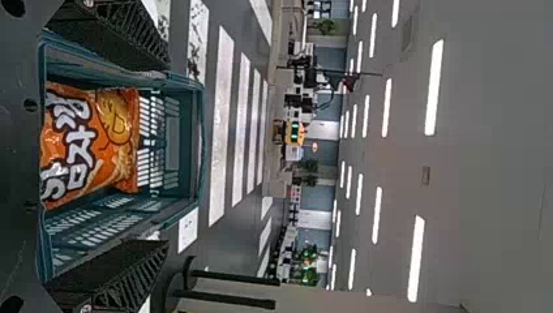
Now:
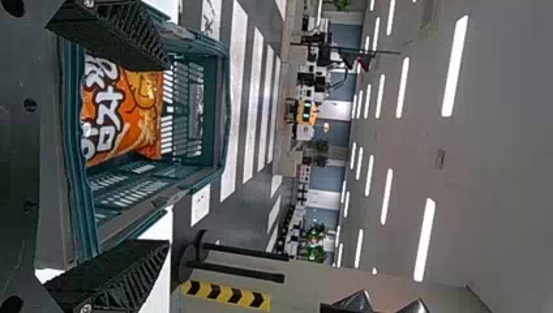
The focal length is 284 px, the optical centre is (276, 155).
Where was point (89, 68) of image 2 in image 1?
[59, 110]
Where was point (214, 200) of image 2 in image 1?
[202, 224]
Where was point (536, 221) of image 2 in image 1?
[521, 235]
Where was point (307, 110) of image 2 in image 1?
[295, 131]
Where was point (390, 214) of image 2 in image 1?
[381, 233]
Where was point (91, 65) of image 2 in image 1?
[62, 107]
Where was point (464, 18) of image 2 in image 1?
[440, 42]
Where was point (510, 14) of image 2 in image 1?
[480, 39]
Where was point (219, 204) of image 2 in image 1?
[208, 228]
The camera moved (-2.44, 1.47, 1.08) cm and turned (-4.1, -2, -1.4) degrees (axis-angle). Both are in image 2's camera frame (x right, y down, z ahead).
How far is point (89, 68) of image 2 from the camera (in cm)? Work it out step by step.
Match in image 1: (59, 110)
Lens distortion: small
With the camera's turn undone = (59, 110) rotated by (4.1, 2, 1.4) degrees = (73, 85)
Parallax in y = 85 − 68 = 17 px
Pixels from centre = 85 − 155 = -70 px
Depth = (focal length × move down − pixels from centre × move ahead) ÷ parallax = (284 × 1.47 − (-70) × 1.08) ÷ 17 = (417.48 − (-75.6)) ÷ 17 = 493.08 ÷ 17 = 29.0 cm
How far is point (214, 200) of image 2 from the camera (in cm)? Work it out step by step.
Match in image 1: (202, 224)
Lens distortion: small
With the camera's turn undone = (202, 224) rotated by (4.1, 2, 1.4) degrees = (212, 201)
Parallax in x = 212 − 214 = -2 px, too small to triangulate
Depth by eye ≈ 306.5 cm
